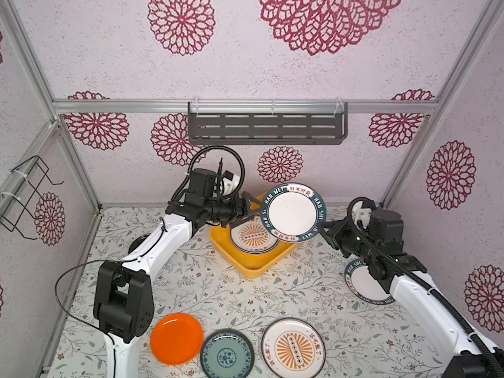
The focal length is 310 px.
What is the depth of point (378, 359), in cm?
85.9
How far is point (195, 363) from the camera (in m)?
0.85
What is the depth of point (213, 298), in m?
0.98
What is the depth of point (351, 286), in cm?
99.5
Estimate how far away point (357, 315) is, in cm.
94.4
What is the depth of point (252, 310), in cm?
95.5
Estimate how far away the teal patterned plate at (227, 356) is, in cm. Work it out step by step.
True size ≈ 15.1 cm
Edge pixels: (200, 356), (254, 356)
Apparent size = 254 − 200 = 54 px
Distance from the camera = focal length × true size / apparent size = 310 × 15.1 / 54 = 86.7 cm
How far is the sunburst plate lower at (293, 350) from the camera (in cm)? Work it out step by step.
True size ≈ 18.0 cm
Edge pixels: (261, 350), (325, 350)
Apparent size = 325 − 261 = 64 px
Distance from the camera = focal length × true size / apparent size = 310 × 18.0 / 64 = 87.2 cm
